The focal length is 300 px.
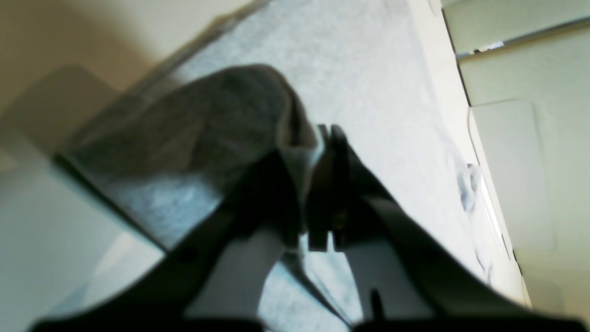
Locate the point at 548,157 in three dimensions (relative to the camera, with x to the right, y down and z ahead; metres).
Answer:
(0.490, -0.016, 0.543)

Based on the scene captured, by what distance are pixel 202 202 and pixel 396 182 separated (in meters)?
0.22

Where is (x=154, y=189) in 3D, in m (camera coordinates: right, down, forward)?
(-0.058, 0.010, 0.128)

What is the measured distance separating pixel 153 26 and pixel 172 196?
0.254 ft

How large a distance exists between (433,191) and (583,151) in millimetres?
382

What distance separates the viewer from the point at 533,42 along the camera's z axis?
45.6 centimetres

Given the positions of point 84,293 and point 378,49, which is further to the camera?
point 378,49

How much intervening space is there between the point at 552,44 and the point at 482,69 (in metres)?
0.10

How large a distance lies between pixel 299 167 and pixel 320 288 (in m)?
0.13

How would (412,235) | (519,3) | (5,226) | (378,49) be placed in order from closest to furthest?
(412,235) → (5,226) → (378,49) → (519,3)

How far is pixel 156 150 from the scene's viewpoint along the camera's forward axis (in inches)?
5.00

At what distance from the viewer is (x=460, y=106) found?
19.75 inches

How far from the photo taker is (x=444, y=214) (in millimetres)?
390

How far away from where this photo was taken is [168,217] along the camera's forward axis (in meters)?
0.13

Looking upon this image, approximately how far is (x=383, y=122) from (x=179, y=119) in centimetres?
21.2

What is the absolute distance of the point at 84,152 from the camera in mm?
114

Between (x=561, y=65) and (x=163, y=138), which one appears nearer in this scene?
(x=163, y=138)

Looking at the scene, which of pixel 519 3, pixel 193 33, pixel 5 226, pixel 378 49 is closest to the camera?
pixel 5 226

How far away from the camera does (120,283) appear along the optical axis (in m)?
0.12

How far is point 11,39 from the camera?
0.10m

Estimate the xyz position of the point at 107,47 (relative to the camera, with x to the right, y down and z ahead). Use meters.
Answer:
(-0.075, -0.048, 0.123)

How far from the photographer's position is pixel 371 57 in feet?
0.94

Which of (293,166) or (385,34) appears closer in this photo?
(293,166)
